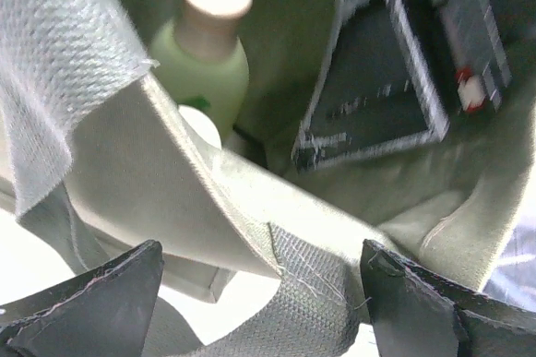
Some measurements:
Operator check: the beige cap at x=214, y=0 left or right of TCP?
Left, no doubt.
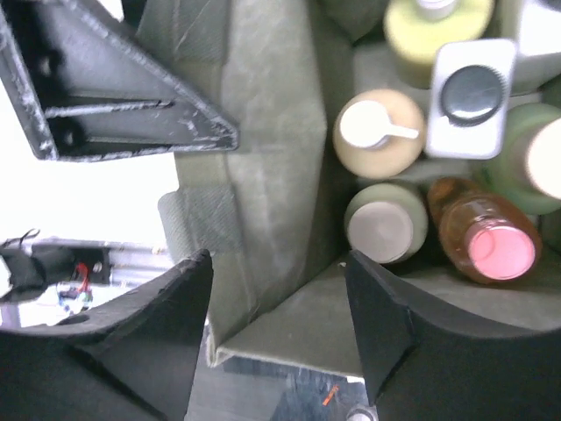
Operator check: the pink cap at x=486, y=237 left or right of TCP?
Right, no doubt.
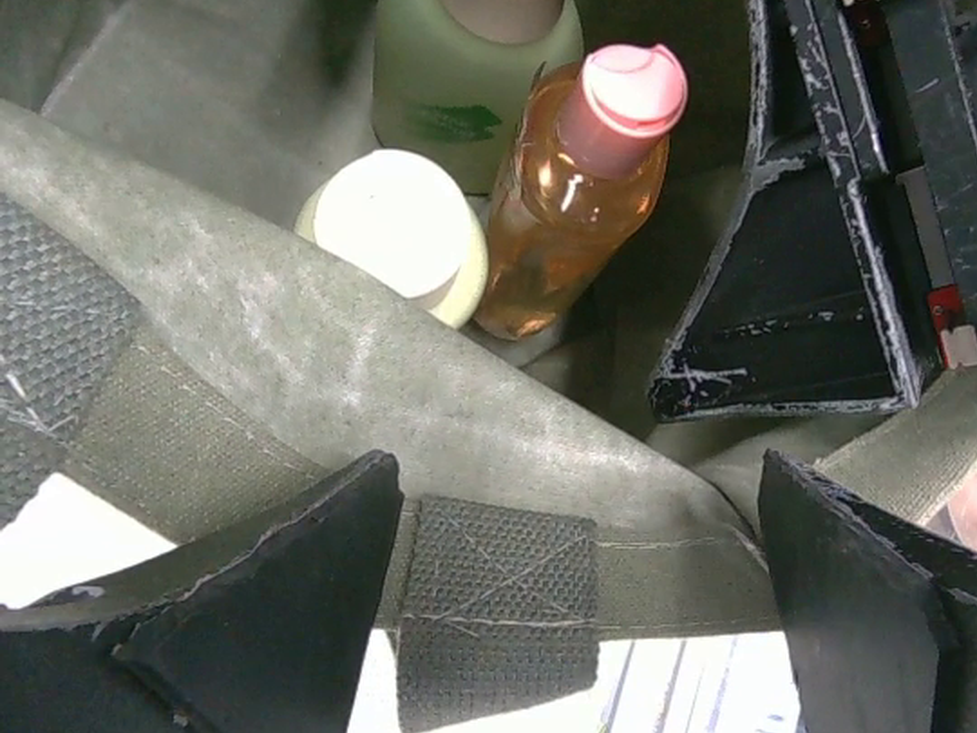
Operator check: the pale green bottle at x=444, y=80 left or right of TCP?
Left, no doubt.
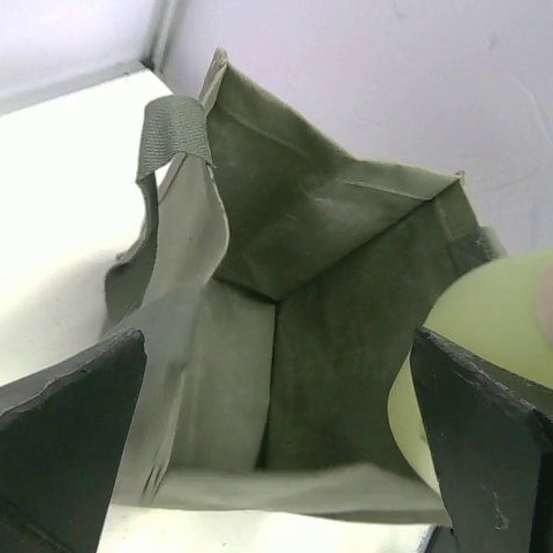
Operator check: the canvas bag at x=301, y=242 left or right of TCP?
Right, no doubt.
